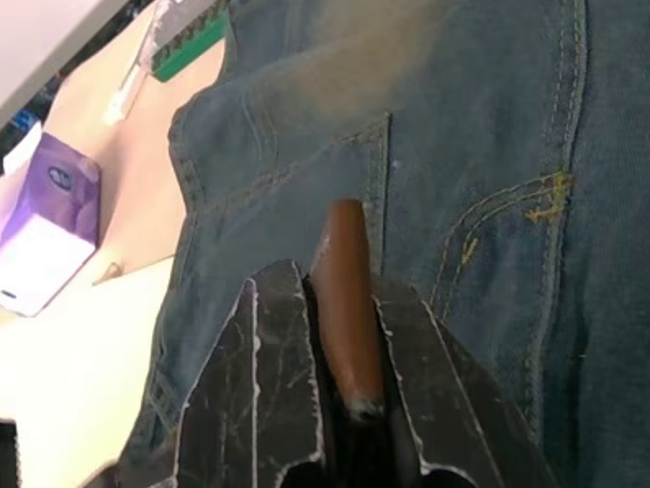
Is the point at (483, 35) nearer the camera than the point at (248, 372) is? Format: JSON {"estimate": false}
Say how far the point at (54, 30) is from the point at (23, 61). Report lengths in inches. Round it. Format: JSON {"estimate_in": 4}
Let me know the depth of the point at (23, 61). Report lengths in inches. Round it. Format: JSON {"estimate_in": 34}
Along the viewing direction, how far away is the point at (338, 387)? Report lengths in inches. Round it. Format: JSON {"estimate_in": 3}
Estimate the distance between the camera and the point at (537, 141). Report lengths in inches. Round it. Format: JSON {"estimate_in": 9}
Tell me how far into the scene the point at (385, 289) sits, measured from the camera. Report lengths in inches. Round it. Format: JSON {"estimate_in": 3}
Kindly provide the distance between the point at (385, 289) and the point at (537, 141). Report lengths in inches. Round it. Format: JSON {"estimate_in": 7}
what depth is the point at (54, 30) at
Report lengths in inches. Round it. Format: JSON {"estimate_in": 32}
